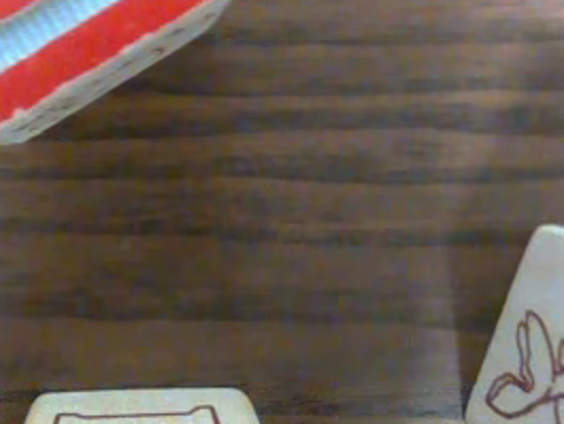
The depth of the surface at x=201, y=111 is 8.8 cm.
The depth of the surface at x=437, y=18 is 9.2 cm.
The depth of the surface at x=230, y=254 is 9.1 cm.
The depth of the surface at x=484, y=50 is 9.4 cm.
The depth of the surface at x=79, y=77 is 5.6 cm.
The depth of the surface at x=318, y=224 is 9.3 cm.
